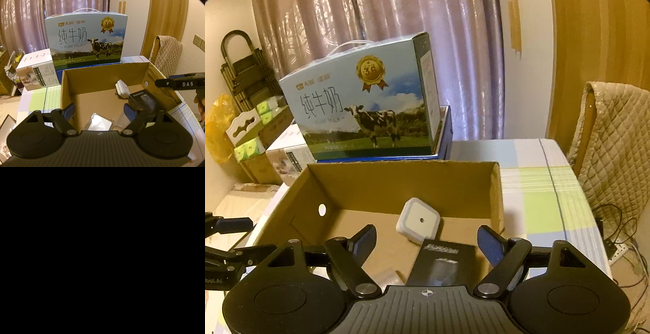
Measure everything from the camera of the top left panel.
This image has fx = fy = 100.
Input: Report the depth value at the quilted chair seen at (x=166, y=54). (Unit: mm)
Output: Approx. 595 millimeters.
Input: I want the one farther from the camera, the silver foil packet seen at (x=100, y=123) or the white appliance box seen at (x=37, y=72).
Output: The white appliance box.
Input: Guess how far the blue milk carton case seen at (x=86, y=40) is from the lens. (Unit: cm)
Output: Approx. 29.1 centimeters.
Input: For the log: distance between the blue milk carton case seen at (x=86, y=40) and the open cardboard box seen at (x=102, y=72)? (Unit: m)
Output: Approx. 0.121 meters.
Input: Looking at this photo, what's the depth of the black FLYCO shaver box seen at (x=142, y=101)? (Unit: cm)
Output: Approx. 30.0 centimeters.
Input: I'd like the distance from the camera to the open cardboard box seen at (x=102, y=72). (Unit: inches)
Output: Approx. 12.6 inches.
